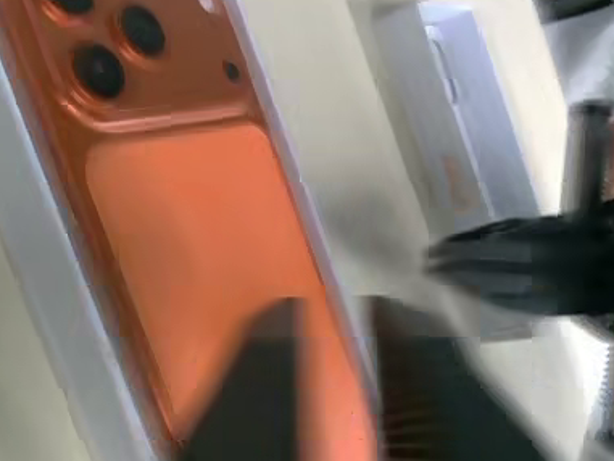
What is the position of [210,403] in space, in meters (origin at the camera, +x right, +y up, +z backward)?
(-0.011, -0.020, -0.071)

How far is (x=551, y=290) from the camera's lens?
0.212 meters

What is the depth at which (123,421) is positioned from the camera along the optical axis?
12.7 cm

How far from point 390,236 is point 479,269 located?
0.269ft

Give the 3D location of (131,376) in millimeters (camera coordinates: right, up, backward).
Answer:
(-36, -30, -126)

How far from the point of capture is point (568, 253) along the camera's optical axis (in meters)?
0.213

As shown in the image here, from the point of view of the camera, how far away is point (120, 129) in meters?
0.138

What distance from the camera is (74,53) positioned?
0.441 feet

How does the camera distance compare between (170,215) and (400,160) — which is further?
(400,160)

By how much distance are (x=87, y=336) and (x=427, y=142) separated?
246mm

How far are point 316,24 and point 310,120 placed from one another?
51mm

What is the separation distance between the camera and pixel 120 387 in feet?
0.413

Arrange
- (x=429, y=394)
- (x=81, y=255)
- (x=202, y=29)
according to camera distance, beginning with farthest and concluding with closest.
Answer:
(x=202, y=29)
(x=81, y=255)
(x=429, y=394)

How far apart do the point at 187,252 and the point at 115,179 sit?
0.024 meters

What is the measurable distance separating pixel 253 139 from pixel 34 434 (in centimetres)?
9.7

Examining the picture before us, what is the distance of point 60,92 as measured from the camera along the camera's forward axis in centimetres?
12.8

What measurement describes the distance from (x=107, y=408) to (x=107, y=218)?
40mm

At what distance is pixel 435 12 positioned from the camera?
35.7 cm

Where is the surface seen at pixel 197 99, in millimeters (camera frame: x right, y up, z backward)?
(-28, 34, -165)

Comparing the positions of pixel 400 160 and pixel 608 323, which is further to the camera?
pixel 400 160

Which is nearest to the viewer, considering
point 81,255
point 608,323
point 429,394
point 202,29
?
point 429,394

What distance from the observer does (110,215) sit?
130mm

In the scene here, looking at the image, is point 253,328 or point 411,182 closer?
point 253,328
